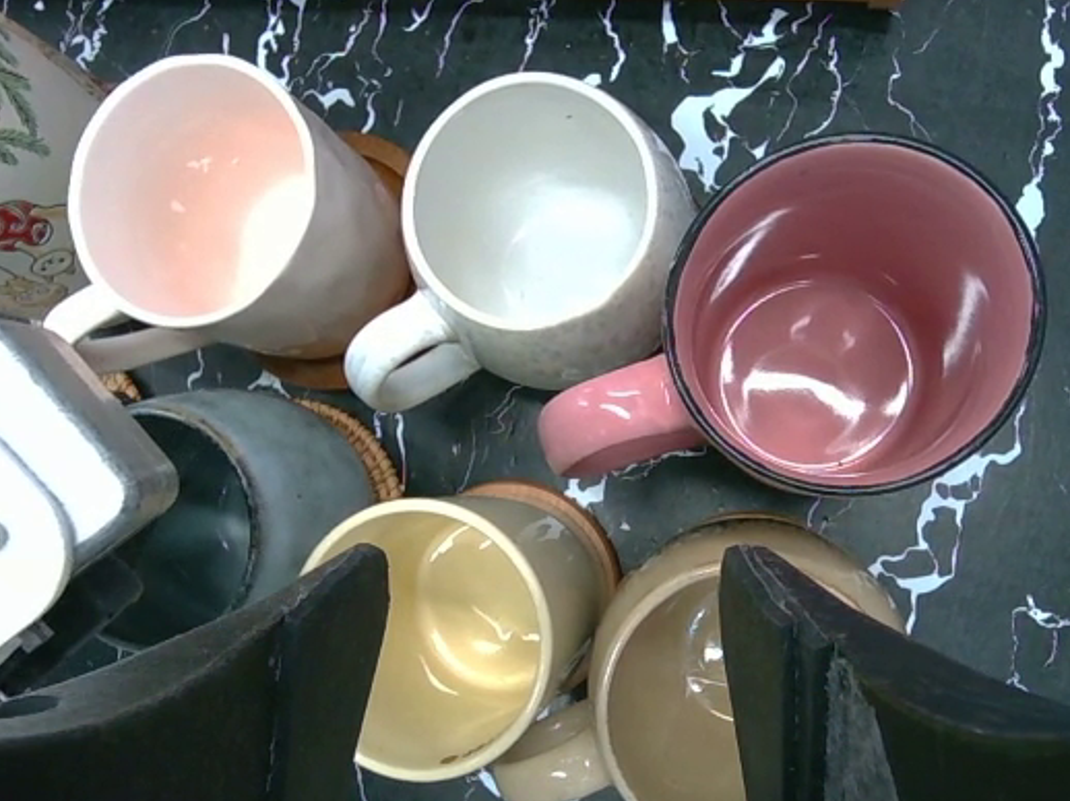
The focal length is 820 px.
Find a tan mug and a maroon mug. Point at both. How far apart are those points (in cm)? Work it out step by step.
Tan mug: at (478, 636), depth ≈ 32.2 cm
Maroon mug: at (854, 310), depth ≈ 29.8 cm
Gap in the image plane ≈ 18.8 cm
Depth gap = 32.2 − 29.8 = 2.4 cm
Straight-line distance = √(gap in the image plane² + depth gap²) = √(18.8² + 2.4²) = 19.0 cm
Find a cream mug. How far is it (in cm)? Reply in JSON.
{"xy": [230, 223], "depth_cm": 30.7}
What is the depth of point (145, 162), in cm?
27.5
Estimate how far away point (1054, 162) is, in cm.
29.9
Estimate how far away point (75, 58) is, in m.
0.376
